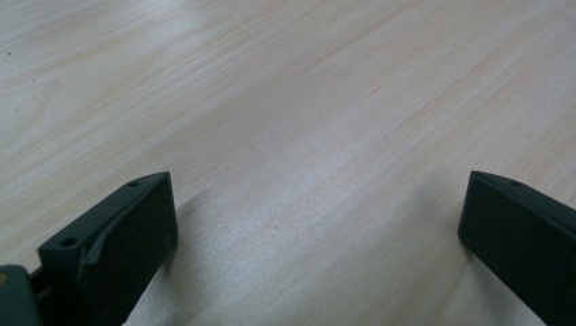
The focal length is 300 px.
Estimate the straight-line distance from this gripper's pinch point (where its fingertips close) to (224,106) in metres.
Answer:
0.048

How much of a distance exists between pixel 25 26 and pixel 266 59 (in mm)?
121

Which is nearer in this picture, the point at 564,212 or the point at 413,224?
the point at 564,212

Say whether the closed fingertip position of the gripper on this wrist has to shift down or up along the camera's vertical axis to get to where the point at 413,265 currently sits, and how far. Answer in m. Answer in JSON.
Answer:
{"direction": "down", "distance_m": 0.026}

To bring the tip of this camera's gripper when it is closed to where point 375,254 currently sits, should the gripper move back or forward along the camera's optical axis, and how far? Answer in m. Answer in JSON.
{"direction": "back", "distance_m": 0.019}

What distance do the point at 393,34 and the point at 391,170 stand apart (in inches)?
2.88

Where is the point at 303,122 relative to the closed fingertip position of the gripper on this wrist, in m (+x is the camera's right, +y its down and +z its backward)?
(-0.004, -0.022, -0.005)

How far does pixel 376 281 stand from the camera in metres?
0.090

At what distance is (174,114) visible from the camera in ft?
0.392

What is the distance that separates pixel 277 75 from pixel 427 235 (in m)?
0.086

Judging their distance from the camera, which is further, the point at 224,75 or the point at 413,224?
the point at 224,75

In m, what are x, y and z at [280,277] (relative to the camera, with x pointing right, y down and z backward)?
(-0.002, 0.036, -0.091)

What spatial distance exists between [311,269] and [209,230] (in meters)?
0.036

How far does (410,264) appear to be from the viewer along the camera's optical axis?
92 millimetres

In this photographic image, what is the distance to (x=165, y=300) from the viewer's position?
88 mm

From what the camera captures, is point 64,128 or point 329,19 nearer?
point 64,128

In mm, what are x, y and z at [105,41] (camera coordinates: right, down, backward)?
(-87, -58, -139)

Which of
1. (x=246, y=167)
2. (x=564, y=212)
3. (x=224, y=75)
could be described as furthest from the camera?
(x=224, y=75)

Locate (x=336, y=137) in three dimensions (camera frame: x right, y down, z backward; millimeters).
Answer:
(19, -9, -114)

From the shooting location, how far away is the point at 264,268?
92 millimetres

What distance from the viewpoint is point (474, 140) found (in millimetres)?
113

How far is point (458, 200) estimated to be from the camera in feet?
0.334

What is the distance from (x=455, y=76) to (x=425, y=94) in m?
0.018

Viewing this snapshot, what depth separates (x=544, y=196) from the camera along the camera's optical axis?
0.222 feet

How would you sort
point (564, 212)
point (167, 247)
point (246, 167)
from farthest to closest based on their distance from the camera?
1. point (246, 167)
2. point (167, 247)
3. point (564, 212)

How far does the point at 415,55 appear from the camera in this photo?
0.440 feet
